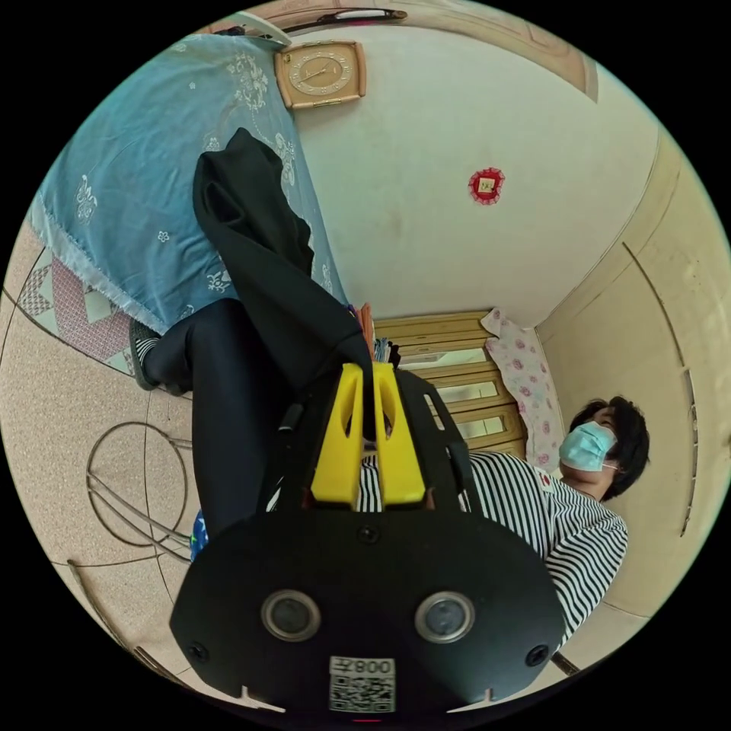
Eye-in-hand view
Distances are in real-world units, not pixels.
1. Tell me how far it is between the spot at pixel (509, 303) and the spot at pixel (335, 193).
2.20m.
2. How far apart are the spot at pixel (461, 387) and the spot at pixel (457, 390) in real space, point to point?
0.06m.
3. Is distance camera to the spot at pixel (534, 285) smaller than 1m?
No.
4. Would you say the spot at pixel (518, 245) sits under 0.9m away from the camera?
No.
